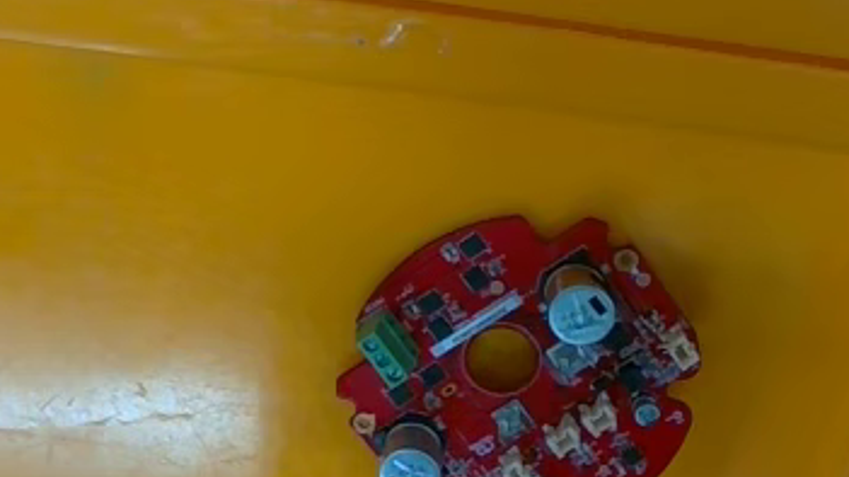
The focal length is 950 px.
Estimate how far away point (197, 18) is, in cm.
16.6
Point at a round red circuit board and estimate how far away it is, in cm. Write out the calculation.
Position in the image: (465, 352)
Edges: (374, 450), (672, 301)
Size in the image = √((672 - 374)² + (450 - 301)²) = 333 px
Physical size ≈ 9.0 cm
Depth = focal length × physical size / size in the image = 950 × 9.0 / 333 = 25.7 cm
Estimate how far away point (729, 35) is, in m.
0.165
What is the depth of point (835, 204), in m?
0.244
